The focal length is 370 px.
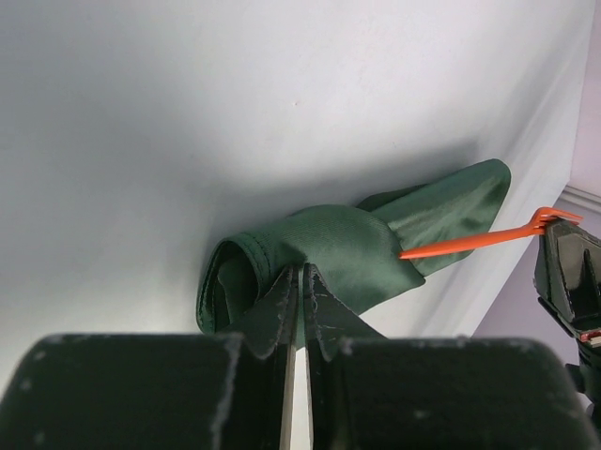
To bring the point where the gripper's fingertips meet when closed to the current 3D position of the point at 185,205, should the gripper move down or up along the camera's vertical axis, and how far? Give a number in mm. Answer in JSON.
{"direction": "up", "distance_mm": 25}

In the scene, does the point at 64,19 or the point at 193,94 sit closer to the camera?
the point at 64,19

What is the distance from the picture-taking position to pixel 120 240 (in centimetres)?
10.9

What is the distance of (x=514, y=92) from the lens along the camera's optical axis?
0.29 m

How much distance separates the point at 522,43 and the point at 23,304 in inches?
12.52

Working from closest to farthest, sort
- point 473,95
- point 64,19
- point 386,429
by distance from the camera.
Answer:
1. point 386,429
2. point 64,19
3. point 473,95

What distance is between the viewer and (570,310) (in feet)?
0.91

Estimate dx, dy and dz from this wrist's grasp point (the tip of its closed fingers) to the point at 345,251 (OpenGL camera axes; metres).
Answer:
(0.020, 0.007, -0.008)

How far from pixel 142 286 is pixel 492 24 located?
23.3 cm

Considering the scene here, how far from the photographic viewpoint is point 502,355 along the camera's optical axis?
33 millimetres

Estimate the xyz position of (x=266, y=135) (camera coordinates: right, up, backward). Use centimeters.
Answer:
(-1.3, 3.3, -13.1)

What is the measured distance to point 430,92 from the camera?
0.650ft

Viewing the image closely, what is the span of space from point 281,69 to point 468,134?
189mm

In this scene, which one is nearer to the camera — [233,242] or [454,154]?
[233,242]

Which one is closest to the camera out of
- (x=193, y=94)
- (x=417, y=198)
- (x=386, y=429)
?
(x=386, y=429)

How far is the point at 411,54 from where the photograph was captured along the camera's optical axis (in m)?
0.17

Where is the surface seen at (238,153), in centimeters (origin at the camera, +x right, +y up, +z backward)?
(-2.2, 2.6, -12.5)

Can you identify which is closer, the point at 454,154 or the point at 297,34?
the point at 297,34

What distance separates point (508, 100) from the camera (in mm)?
289

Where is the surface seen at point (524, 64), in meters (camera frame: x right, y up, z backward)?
(0.168, 0.125, -0.277)

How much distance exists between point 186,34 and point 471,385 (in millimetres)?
101

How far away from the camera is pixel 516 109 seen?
31.2 centimetres

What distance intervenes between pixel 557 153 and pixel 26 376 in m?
0.66

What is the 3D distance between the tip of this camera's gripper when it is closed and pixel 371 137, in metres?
0.08

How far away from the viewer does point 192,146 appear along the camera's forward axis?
0.368ft

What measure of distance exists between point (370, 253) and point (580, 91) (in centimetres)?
46.5

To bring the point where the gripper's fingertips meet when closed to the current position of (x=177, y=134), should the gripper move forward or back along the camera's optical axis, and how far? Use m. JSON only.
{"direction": "back", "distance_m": 0.042}
